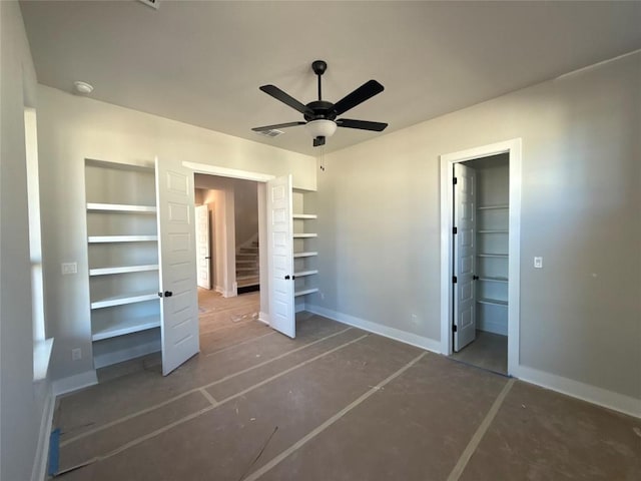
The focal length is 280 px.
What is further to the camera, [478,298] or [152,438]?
[478,298]

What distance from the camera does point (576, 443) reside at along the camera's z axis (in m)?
2.00

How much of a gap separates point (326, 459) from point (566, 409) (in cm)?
213

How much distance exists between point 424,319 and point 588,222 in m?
1.95

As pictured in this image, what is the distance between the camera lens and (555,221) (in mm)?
2604

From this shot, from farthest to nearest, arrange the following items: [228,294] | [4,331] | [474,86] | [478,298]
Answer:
[228,294] → [478,298] → [474,86] → [4,331]

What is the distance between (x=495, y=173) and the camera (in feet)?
13.3

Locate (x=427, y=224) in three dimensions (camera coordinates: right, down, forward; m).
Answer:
(1.37, -0.20, 3.54)

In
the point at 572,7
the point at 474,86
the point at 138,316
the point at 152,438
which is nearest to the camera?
the point at 572,7

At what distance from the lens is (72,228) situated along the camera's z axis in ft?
9.05

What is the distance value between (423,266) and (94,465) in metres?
3.54

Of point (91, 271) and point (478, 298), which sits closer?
point (91, 271)

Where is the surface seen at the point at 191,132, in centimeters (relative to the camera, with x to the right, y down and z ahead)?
(-166, -139, 357)

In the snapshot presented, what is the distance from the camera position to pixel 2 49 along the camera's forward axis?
4.36ft

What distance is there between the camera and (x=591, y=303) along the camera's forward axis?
2453 millimetres

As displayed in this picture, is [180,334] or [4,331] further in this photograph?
[180,334]

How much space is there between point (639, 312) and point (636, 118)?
1564mm

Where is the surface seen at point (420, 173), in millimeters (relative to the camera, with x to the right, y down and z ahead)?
(1295, -866, 3588)

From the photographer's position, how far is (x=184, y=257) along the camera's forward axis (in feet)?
10.7

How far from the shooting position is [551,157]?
2.62 meters

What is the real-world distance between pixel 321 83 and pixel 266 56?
20.6 inches

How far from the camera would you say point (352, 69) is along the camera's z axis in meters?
2.37

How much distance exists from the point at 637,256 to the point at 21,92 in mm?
4598
